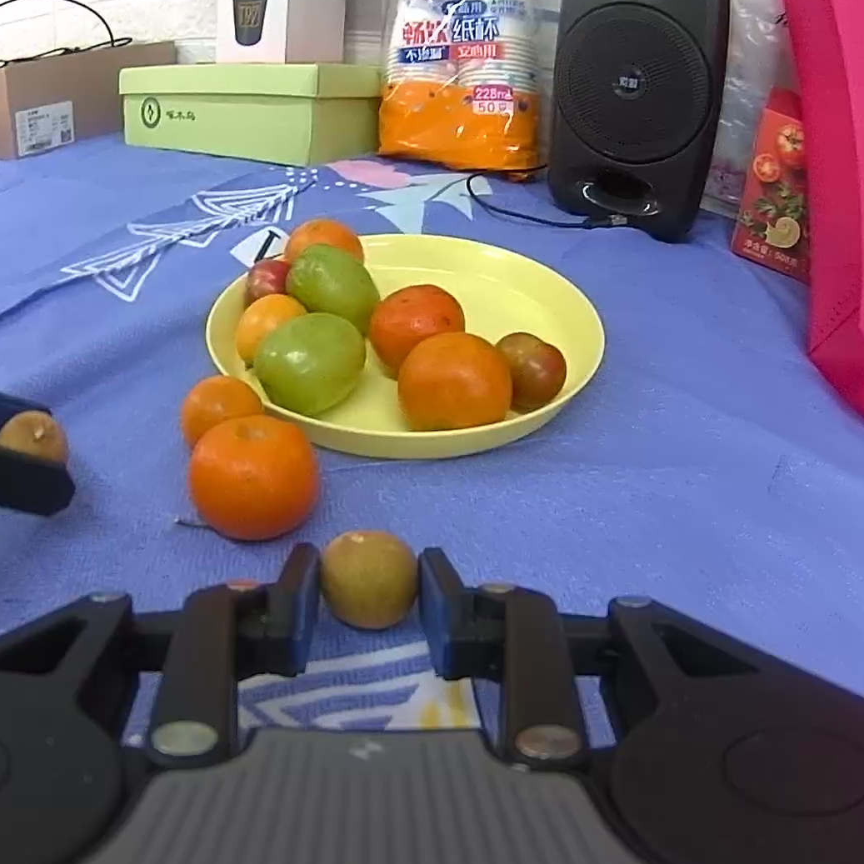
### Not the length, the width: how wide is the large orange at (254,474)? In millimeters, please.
Probably around 39 mm.

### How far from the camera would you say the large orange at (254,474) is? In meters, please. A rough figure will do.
That's 0.17 m.

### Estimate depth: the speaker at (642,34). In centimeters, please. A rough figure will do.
35 cm or so.

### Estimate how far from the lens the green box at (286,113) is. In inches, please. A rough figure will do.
About 20 in.

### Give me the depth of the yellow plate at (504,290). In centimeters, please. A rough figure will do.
Depth: 33 cm.

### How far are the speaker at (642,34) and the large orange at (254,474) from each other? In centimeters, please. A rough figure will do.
Best guess: 40 cm.

